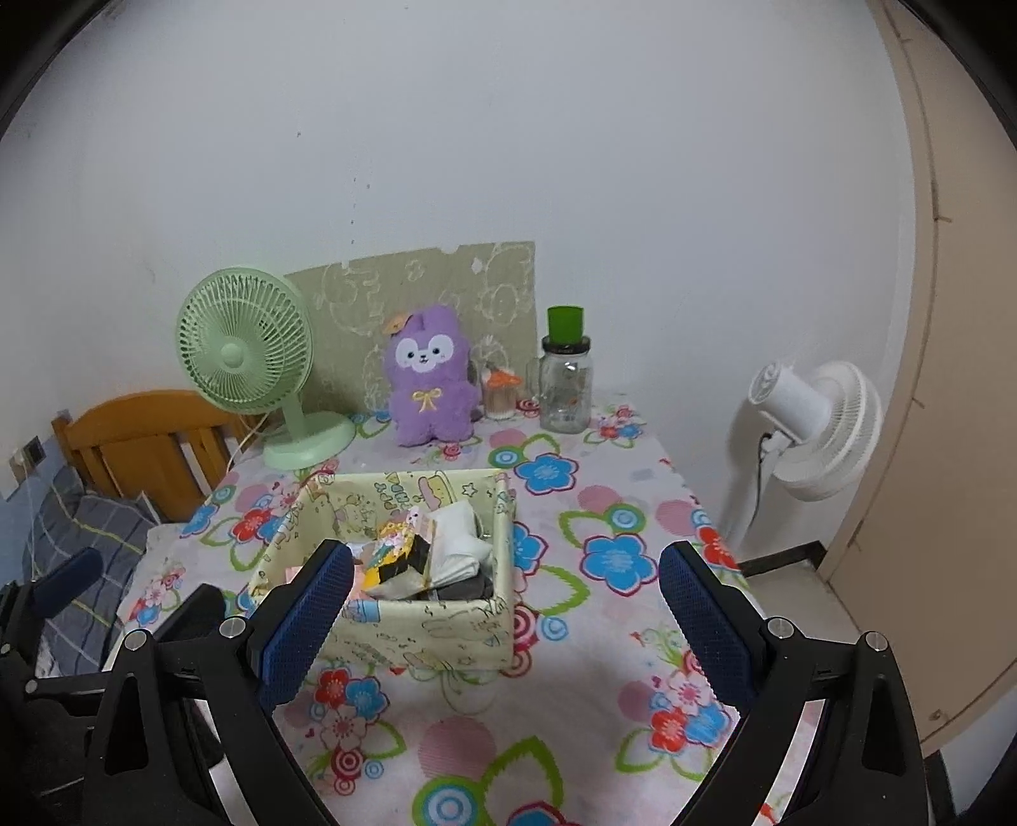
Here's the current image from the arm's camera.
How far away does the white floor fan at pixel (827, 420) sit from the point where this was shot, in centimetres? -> 54.7 cm.
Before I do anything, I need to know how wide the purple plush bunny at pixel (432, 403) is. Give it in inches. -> 4.9 in.
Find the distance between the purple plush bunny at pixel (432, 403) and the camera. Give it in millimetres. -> 576 mm.
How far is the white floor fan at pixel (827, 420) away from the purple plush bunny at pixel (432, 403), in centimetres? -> 71.0 cm.
